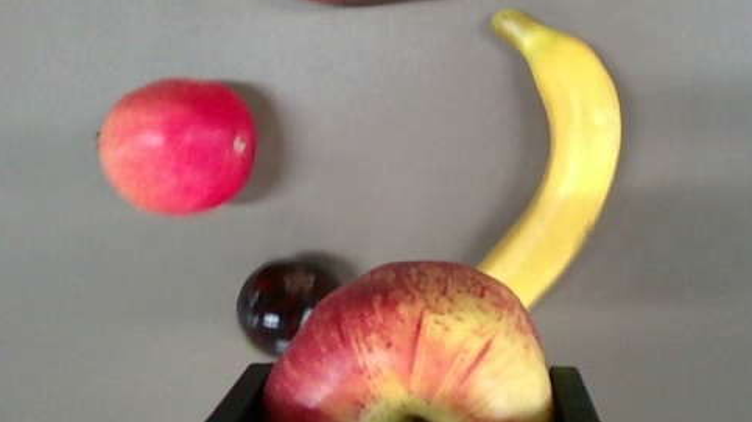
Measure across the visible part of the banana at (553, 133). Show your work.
Real span ~ 14.3 cm
Opposite edges: (544, 292), (559, 31)
Apparent span = sqrt((559 - 544)**2 + (292 - 31)**2) = 261 px
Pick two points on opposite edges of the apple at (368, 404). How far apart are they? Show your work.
Real span ~ 6.4 cm
Opposite edges: (265, 404), (551, 404)
Apparent span = 551 - 265 = 286 px
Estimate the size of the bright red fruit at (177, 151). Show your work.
Real span ~ 7.2 cm
Opposite edges: (177, 78), (177, 214)
Apparent span = 214 - 78 = 136 px
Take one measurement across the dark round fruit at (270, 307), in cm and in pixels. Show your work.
Real span ~ 5.1 cm
Opposite edges: (248, 335), (309, 262)
Apparent span = sqrt((309 - 248)**2 + (335 - 262)**2) = 95 px
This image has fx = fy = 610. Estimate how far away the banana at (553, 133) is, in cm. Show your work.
Depth = focal length * real span / apparent span = 610 * 14.3 / 261 = 33.4 cm
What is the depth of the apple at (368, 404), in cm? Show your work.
Depth = focal length * real span / apparent span = 610 * 6.4 / 286 = 13.7 cm
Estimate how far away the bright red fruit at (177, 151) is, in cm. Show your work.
Depth = focal length * real span / apparent span = 610 * 7.2 / 136 = 32.3 cm
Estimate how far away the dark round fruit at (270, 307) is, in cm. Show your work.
Depth = focal length * real span / apparent span = 610 * 5.1 / 95 = 32.7 cm
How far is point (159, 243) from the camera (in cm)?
38.5
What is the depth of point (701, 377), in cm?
37.3
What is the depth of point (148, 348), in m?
0.398
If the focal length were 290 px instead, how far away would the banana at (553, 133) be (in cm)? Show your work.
Depth = focal length * real span / apparent span = 290 * 14.3 / 261 = 15.9 cm
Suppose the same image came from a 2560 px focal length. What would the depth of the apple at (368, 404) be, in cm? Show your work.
Depth = focal length * real span / apparent span = 2560 * 6.4 / 286 = 57.3 cm
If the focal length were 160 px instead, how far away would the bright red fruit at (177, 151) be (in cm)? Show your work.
Depth = focal length * real span / apparent span = 160 * 7.2 / 136 = 8.5 cm
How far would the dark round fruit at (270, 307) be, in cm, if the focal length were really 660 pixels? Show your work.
Depth = focal length * real span / apparent span = 660 * 5.1 / 95 = 35.4 cm
